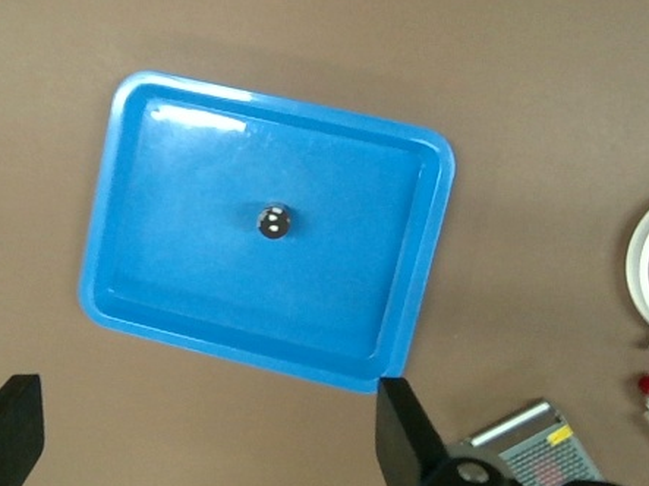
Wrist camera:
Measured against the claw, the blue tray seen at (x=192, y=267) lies left.
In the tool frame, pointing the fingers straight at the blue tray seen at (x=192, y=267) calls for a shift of 0.045 m left and 0.052 m down.
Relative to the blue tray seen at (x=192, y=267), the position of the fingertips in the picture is lower.
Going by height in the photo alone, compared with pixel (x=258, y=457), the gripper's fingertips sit higher.
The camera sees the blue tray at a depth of 0.595 m.
